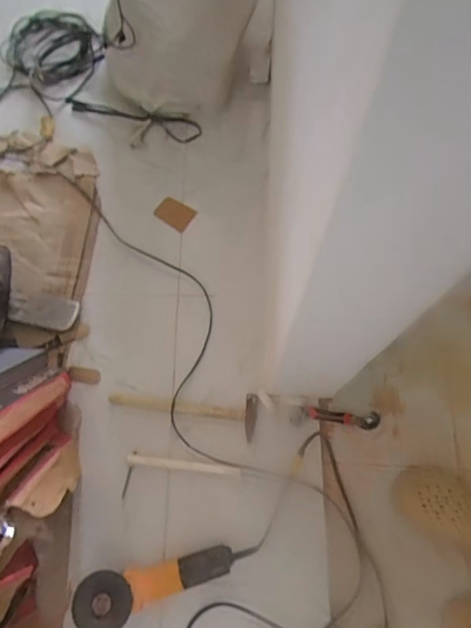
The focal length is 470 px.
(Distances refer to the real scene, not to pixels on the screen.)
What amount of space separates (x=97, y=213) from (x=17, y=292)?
28.7cm

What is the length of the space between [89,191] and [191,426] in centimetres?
68.4

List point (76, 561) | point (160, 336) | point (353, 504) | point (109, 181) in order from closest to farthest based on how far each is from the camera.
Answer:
1. point (76, 561)
2. point (353, 504)
3. point (160, 336)
4. point (109, 181)

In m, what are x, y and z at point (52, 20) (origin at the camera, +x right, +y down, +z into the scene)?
(-0.596, -0.956, 1.534)

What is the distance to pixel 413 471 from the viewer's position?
103.1 cm

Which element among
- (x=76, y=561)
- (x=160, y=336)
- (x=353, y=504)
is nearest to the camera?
(x=76, y=561)

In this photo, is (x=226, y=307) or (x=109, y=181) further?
(x=109, y=181)

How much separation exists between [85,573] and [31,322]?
548 mm

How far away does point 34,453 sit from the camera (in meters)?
0.86

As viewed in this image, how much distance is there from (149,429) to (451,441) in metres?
0.69

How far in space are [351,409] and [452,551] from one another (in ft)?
1.16

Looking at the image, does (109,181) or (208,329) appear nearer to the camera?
(208,329)

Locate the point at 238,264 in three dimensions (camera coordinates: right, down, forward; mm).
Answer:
(7, -126, 1202)

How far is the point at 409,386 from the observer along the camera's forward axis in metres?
1.12

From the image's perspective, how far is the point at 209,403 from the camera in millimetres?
1060

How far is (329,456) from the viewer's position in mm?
1024

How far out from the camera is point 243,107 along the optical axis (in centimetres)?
146.4

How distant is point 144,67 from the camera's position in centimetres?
123.3

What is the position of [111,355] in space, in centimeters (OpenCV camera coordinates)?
(-28.8, 9.5, 108.8)

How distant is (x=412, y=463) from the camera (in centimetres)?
104.9

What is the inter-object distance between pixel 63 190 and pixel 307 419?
868 mm

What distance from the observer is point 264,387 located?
3.476 ft

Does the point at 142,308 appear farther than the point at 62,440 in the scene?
Yes
